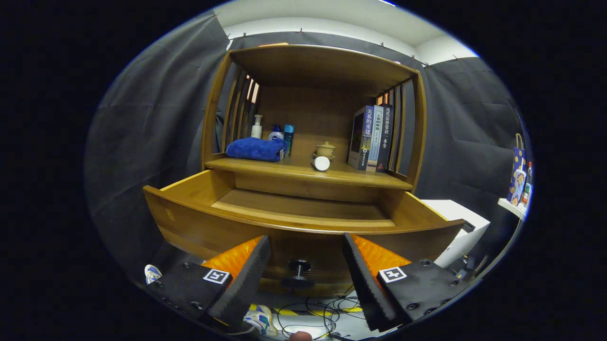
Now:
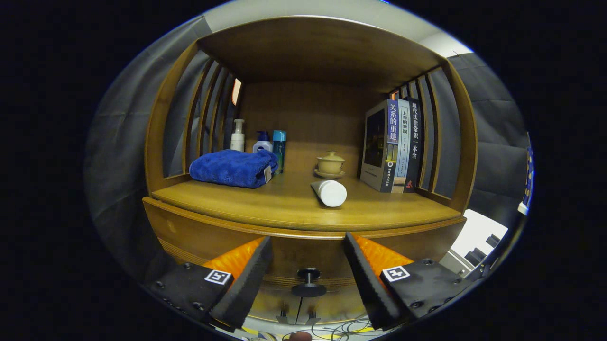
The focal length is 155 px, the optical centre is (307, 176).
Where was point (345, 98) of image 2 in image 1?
[340, 101]
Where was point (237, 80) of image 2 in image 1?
[256, 84]
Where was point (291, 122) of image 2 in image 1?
[298, 119]
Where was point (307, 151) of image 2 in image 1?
[309, 140]
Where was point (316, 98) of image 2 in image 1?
[317, 100]
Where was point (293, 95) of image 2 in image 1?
[300, 97]
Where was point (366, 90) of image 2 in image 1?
[358, 95]
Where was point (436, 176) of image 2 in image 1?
[398, 160]
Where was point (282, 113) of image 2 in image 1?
[291, 111]
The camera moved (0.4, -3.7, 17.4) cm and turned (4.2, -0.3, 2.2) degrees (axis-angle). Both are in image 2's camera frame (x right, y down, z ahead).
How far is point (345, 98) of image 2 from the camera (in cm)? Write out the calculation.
In image 1: (340, 101)
Lens distortion: too large to triangulate
Depth by eye ~ 46.8 cm
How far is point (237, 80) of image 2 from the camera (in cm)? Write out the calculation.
In image 1: (256, 84)
Lens distortion: too large to triangulate
Depth by eye ~ 39.6 cm
